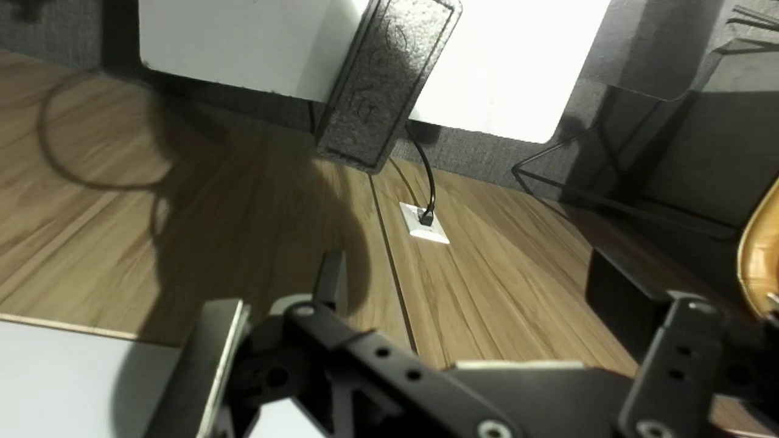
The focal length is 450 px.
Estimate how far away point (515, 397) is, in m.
0.087
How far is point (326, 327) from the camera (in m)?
0.107
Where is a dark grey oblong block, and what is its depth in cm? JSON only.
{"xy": [406, 26], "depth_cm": 29.5}
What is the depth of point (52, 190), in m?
0.622
